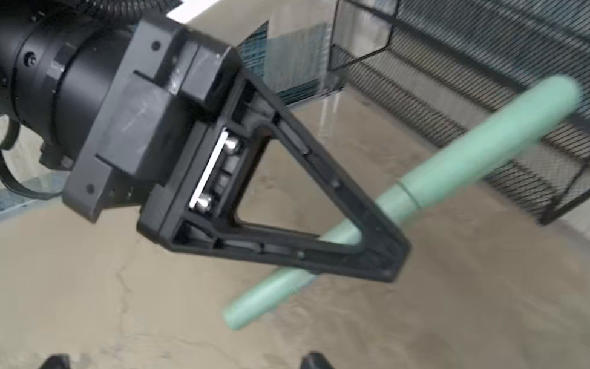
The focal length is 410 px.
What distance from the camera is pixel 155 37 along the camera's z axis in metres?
0.11

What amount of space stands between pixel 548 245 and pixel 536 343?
5.37 inches

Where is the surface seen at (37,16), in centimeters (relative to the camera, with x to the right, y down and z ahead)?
(-10.2, -6.3, 14.0)

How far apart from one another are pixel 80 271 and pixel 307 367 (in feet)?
1.41

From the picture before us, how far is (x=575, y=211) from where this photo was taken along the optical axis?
61.2cm

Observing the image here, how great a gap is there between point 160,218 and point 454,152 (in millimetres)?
101

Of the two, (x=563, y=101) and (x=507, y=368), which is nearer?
(x=563, y=101)

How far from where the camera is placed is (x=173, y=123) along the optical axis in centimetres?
12.1

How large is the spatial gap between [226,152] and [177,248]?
0.114ft

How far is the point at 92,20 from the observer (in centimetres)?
14.4

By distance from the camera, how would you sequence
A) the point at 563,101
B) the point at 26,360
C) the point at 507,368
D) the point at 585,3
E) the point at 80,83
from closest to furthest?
1. the point at 80,83
2. the point at 563,101
3. the point at 26,360
4. the point at 507,368
5. the point at 585,3

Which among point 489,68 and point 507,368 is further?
point 489,68

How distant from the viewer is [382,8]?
683 millimetres

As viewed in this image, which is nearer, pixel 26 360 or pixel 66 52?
pixel 66 52

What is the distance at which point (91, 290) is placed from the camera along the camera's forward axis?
1.407 feet

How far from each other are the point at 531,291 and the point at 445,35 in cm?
32.3

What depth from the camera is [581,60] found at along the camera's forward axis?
542 millimetres

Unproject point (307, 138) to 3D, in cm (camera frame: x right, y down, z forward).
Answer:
(0.3, -1.5, 14.1)

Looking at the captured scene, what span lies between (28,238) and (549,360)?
0.57m

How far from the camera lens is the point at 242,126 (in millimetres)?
138

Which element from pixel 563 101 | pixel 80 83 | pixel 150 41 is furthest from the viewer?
pixel 563 101

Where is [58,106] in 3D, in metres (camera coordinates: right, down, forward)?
(-0.088, -0.027, 0.135)

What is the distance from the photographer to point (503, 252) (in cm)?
56.2
